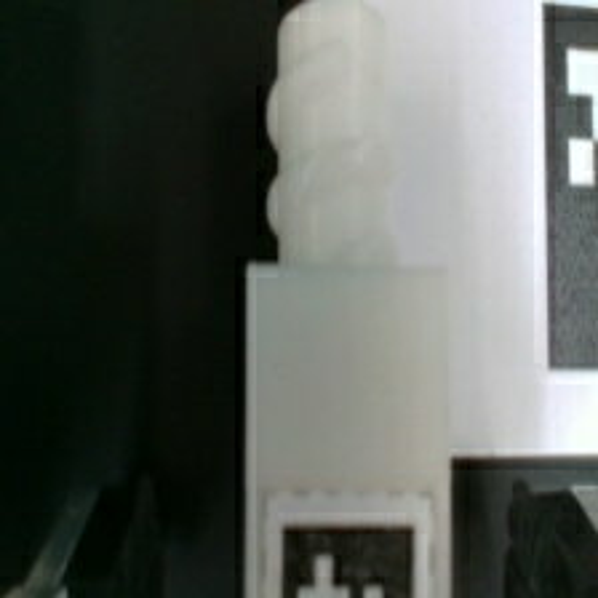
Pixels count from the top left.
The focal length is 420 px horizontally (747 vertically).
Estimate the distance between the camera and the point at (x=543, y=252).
9.9 cm

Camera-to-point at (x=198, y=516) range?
9.0 cm

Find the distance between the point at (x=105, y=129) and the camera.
9.1 cm

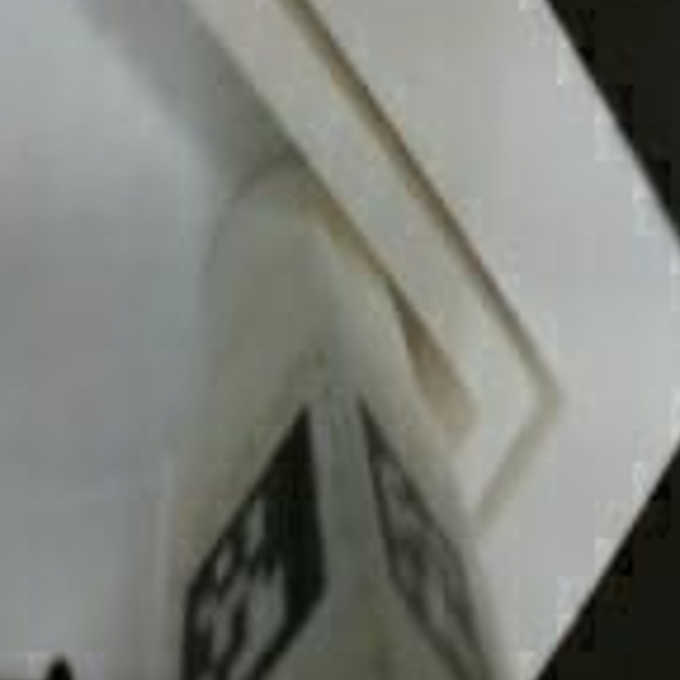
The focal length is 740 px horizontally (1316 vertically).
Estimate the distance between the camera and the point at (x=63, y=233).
12.4 cm

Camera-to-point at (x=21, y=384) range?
13.0 cm

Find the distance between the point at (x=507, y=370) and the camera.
11.4 cm

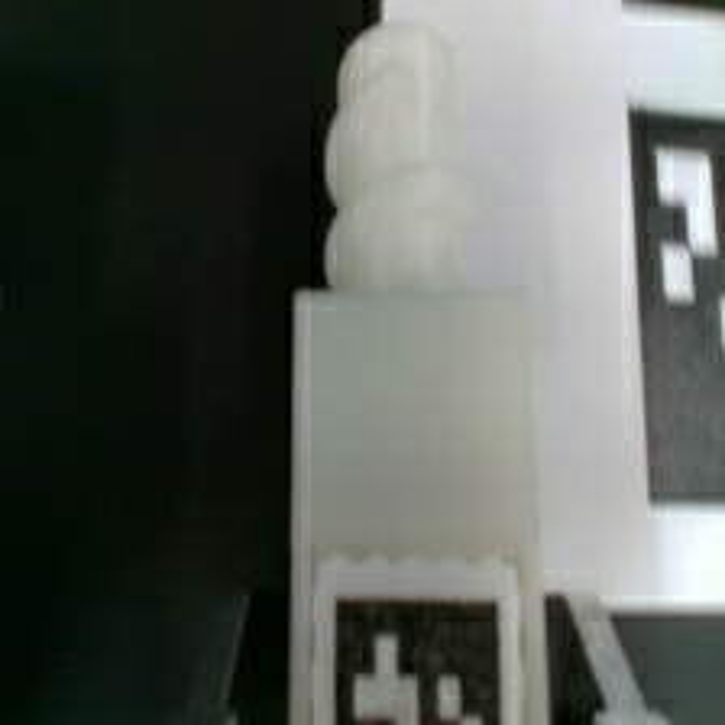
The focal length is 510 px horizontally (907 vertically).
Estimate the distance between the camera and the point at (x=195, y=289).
9.6 cm

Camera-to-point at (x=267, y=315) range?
9.7 cm

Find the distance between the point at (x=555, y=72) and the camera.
11.1 cm

